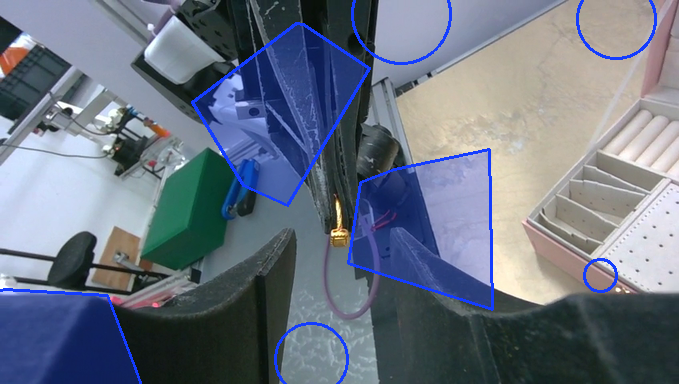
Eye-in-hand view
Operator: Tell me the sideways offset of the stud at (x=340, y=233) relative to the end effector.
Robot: Left by 1 mm.
